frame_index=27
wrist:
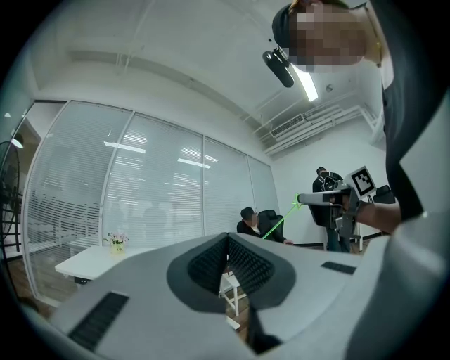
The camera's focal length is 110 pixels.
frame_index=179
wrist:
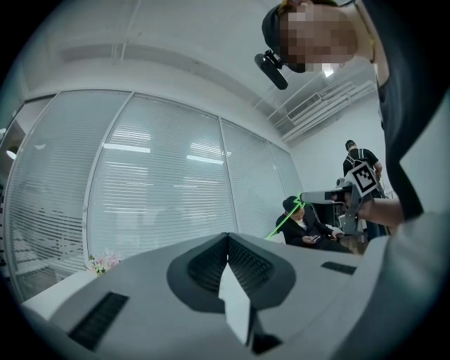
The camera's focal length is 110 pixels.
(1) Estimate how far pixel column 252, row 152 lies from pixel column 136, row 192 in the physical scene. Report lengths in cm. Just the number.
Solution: 137.3
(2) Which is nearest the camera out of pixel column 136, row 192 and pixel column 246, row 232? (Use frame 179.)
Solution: pixel column 136, row 192
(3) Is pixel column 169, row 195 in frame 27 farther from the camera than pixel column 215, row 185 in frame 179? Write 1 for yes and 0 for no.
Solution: 1
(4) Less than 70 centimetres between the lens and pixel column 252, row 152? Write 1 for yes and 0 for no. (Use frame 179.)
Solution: 0
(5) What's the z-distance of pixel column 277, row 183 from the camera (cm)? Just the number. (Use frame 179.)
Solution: 155.8
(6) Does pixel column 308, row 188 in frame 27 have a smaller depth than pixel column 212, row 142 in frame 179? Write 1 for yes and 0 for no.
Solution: 0
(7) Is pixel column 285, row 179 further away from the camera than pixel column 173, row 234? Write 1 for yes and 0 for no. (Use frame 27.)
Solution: 1
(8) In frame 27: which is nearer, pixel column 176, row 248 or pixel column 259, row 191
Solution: pixel column 176, row 248
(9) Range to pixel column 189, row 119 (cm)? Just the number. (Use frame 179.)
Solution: 104.3
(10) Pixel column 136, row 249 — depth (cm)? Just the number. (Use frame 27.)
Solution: 69.4
